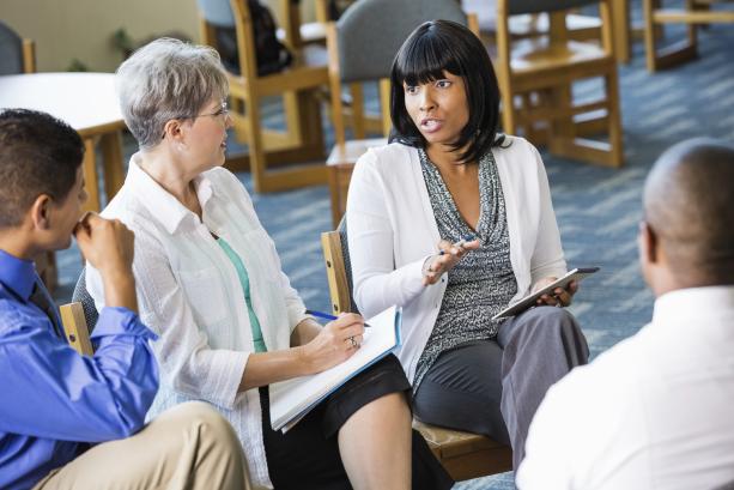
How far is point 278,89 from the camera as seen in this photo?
28.9 ft

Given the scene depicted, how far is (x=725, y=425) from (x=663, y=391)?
0.08m

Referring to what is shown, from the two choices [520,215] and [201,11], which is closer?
[520,215]

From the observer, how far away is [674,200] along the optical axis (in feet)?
7.51

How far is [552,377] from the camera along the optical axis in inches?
137

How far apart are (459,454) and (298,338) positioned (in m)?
0.40

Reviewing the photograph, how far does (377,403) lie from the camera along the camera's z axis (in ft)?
11.3

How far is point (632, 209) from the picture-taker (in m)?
7.85

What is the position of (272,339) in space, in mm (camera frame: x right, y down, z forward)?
(-174, 174, 3649)

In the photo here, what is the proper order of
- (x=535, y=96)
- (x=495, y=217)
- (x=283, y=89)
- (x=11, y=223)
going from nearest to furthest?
(x=11, y=223), (x=495, y=217), (x=283, y=89), (x=535, y=96)

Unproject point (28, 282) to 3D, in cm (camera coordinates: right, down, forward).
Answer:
(-49, 5, 286)

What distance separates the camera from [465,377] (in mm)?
3758

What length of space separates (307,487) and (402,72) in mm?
970

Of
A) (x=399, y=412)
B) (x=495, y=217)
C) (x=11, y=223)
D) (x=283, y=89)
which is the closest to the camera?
(x=11, y=223)

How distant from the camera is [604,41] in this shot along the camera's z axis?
28.6ft

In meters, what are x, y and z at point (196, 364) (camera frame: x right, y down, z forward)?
(-0.29, 0.20, 3.38)

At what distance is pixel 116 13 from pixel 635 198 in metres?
4.31

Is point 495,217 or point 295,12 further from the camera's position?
point 295,12

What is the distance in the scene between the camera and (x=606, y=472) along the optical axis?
2294mm

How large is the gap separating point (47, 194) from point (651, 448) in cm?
100

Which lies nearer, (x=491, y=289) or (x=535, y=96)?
(x=491, y=289)

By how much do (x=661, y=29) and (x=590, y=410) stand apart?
1066 centimetres

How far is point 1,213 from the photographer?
2793mm
